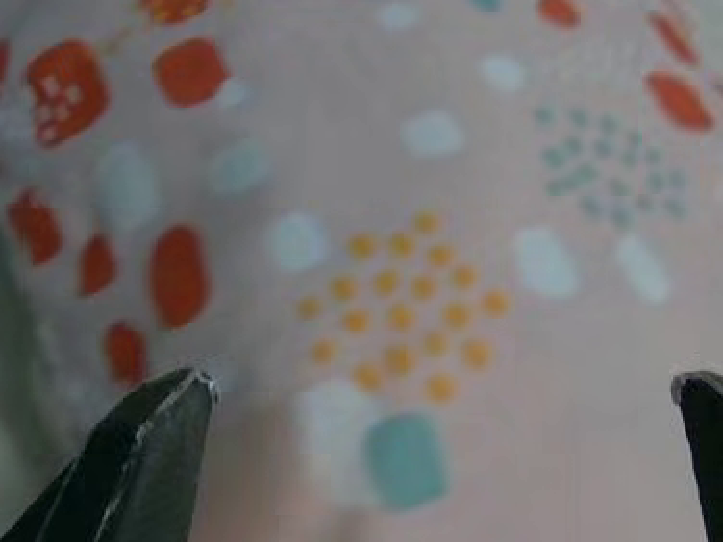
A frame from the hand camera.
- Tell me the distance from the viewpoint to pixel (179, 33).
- Roughly 27.7cm
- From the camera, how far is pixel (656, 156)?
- Roughly 26.9cm
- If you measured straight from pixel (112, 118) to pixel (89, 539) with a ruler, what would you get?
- Roughly 22.2cm
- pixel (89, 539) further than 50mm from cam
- Yes
